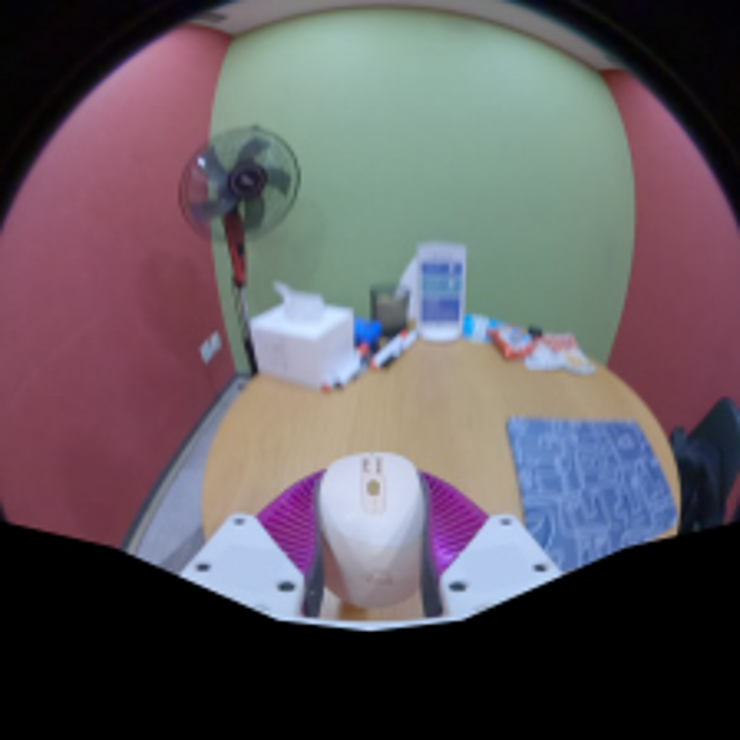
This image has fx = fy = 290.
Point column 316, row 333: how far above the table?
94 millimeters
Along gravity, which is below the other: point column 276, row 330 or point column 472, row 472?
point column 472, row 472
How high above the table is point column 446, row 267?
160 millimeters
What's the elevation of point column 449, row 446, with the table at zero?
0 millimeters
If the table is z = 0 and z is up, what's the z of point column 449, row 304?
81 millimeters
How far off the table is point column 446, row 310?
68 millimeters
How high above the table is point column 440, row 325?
35 millimeters
